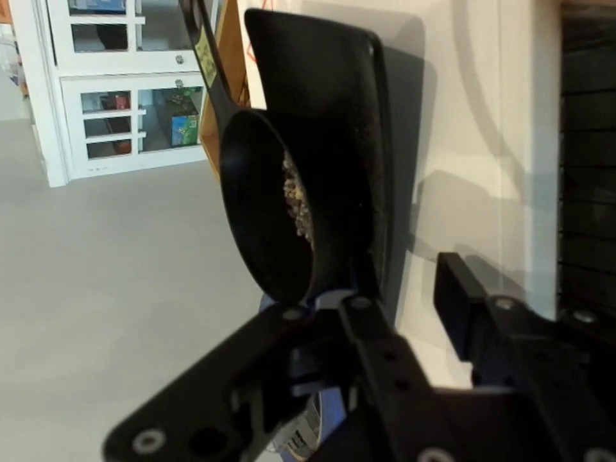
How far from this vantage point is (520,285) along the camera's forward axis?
0.159 meters

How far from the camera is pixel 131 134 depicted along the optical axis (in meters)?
2.132

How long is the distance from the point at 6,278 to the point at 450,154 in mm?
1989

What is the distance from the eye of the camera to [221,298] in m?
1.968

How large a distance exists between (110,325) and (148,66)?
1.028m

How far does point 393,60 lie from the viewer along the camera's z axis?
19.3 cm

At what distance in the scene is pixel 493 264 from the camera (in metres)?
0.168

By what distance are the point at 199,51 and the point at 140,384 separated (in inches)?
64.96

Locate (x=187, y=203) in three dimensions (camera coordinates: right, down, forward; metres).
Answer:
(-0.570, -0.132, 2.245)

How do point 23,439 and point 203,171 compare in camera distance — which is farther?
point 203,171

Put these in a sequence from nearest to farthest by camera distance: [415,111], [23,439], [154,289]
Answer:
[415,111] < [23,439] < [154,289]

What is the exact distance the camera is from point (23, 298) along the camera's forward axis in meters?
1.740

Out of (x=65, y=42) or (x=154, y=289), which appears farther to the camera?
(x=154, y=289)

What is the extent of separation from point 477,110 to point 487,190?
1.10 inches

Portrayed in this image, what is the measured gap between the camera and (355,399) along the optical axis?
0.339 feet

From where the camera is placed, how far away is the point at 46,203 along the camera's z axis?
201.1 cm

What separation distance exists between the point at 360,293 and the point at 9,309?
75.63 inches

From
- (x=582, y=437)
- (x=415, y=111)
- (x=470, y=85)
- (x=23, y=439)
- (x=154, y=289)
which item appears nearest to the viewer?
(x=582, y=437)

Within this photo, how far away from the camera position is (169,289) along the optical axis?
75.76 inches

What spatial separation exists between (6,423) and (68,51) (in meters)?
1.247

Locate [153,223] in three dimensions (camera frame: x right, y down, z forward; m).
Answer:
(-0.688, -0.033, 2.106)

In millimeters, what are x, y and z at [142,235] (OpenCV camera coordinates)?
(-717, 18, 2051)

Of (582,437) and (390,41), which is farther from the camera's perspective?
(390,41)
